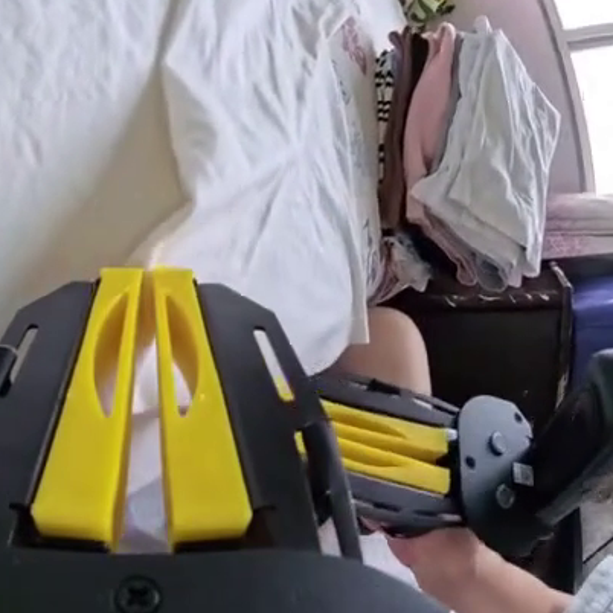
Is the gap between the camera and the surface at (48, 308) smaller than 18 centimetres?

Yes

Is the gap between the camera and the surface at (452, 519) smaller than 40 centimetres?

Yes

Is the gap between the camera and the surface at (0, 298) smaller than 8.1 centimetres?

No

